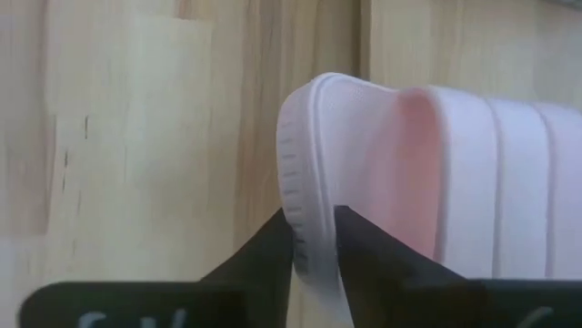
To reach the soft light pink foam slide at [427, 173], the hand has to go right.
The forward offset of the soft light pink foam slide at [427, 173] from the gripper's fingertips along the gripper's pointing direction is 15 mm.
